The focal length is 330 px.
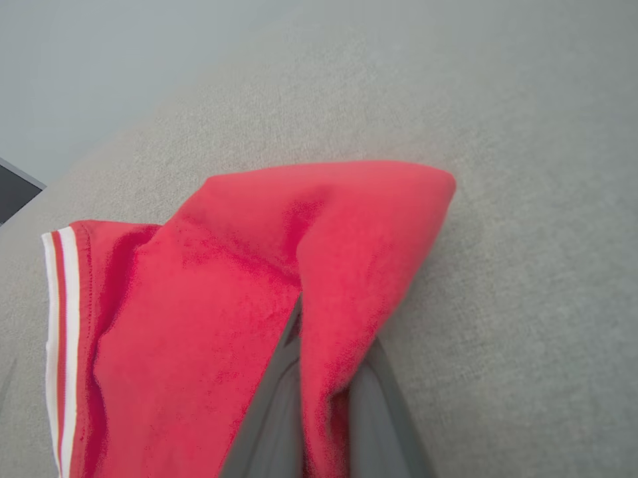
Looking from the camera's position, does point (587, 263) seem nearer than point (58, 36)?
Yes

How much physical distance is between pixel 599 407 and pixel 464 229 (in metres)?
0.067

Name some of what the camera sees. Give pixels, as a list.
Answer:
- red fabric [218, 299]

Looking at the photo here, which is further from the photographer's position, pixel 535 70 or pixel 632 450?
pixel 535 70

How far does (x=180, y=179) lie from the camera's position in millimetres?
242

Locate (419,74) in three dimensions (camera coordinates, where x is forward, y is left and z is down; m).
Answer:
(0.181, -0.056, -0.092)

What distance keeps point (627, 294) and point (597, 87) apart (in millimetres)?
88

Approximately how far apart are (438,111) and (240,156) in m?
0.126

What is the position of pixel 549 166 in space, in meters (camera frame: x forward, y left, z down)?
(0.122, -0.088, -0.028)

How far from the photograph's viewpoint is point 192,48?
2.060ft

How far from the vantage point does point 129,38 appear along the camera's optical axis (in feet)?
1.956

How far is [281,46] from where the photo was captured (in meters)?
0.289

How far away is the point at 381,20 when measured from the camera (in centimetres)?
23.4

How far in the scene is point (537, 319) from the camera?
10.2 centimetres

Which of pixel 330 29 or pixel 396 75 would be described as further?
pixel 330 29

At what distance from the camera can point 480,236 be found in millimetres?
123

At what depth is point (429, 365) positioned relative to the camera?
0.112 meters

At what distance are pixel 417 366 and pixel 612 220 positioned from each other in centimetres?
8.0
